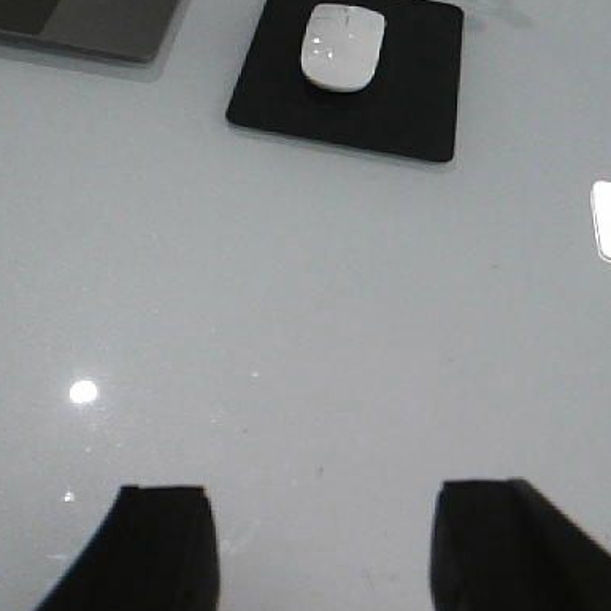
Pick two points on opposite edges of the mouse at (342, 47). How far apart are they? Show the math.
Actual size ≈ 5.7 cm
Edge pixels: (304, 40), (378, 55)
Size in the image = sqrt((378 - 304)^2 + (55 - 40)^2) = 76 px
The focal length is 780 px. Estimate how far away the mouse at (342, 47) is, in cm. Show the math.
Distance from the camera = focal length * actual size / size in the image = 780 * 5.7 / 76 = 58.5 cm
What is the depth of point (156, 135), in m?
0.537
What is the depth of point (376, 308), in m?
0.466
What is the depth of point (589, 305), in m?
0.486
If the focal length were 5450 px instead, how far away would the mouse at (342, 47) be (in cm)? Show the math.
Distance from the camera = focal length * actual size / size in the image = 5450 * 5.7 / 76 = 408.8 cm
